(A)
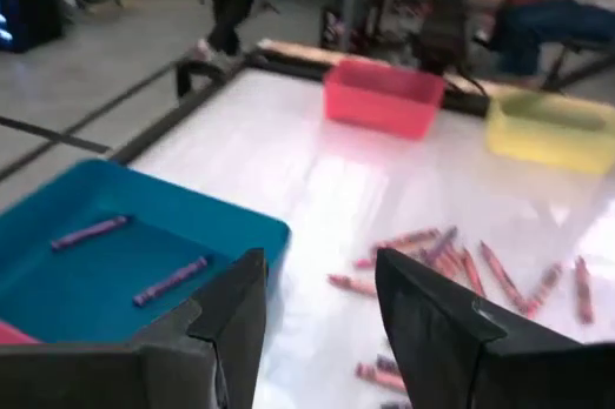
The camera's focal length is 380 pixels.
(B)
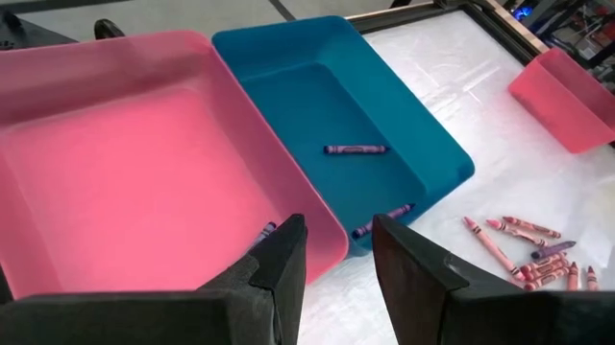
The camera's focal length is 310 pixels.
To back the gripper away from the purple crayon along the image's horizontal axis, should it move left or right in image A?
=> right
